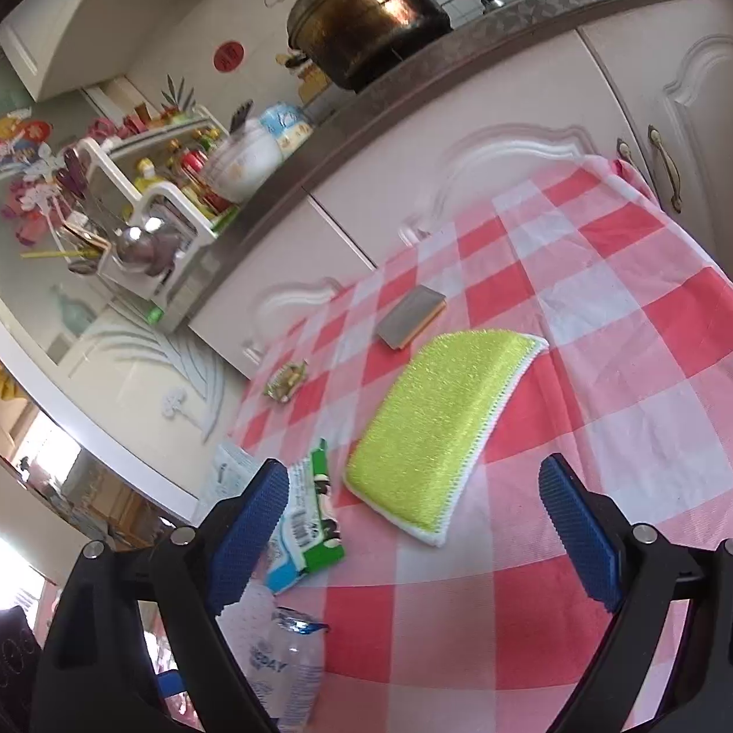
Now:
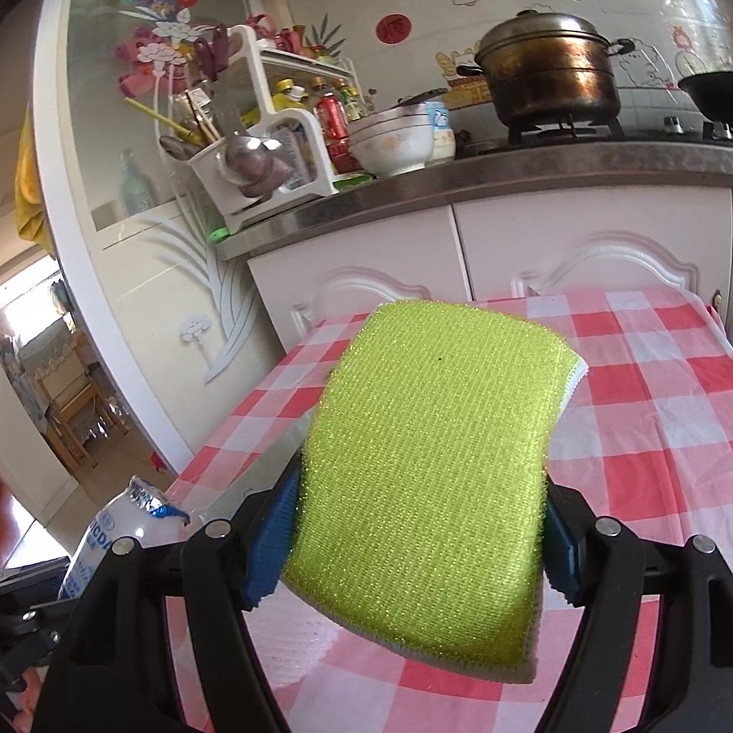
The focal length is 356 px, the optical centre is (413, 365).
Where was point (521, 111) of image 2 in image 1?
[348, 72]
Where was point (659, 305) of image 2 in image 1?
[549, 184]
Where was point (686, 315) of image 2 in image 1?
[578, 181]
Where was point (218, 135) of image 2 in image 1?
[106, 242]
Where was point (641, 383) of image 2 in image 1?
[524, 281]
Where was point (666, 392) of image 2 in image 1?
[552, 279]
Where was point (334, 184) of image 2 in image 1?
[213, 229]
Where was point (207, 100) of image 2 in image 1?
[85, 218]
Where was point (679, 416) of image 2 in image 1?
[569, 301]
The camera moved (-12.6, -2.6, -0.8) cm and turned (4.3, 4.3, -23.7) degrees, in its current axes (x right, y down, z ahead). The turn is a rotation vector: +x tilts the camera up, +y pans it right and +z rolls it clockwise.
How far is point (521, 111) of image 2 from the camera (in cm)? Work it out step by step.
Match in image 1: (348, 72)
Lens distortion: too large to triangulate
Depth ~ 48.2 cm
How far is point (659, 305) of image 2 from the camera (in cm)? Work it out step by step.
Match in image 1: (549, 184)
Lens distortion: too large to triangulate
Depth ~ 36.7 cm
